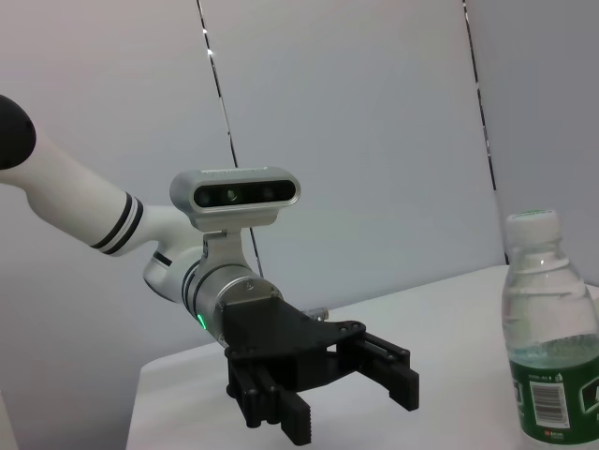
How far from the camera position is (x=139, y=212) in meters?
0.547

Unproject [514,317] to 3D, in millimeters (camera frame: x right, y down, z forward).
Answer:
(140, 61, 382)

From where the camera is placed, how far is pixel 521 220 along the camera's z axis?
1.202 feet

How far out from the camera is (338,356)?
1.201ft

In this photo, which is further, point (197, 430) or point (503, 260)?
point (503, 260)

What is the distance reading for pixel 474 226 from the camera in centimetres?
92.8

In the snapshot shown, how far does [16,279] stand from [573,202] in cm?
77.0

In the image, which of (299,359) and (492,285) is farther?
(492,285)

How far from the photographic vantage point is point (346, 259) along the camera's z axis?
899 mm

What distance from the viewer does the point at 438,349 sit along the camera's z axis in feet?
2.126

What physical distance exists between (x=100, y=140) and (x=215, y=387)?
1.287 ft

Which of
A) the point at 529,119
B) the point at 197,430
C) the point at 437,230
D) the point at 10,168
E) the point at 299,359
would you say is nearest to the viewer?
the point at 299,359

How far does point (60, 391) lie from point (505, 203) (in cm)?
73.6

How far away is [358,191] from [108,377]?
472mm

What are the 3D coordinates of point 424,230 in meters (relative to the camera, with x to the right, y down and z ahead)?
(0.192, 0.006, 0.915)

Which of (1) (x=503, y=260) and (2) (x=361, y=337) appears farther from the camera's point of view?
(1) (x=503, y=260)

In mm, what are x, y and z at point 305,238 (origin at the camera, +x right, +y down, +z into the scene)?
(0, 19, 885)

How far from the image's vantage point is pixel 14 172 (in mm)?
470

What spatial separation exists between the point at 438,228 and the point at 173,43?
0.494m

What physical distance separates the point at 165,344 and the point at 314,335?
558 mm

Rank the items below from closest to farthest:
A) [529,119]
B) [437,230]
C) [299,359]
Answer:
[299,359] < [529,119] < [437,230]

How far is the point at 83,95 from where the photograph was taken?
80.7 cm

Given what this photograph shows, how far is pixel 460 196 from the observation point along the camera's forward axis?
919 mm
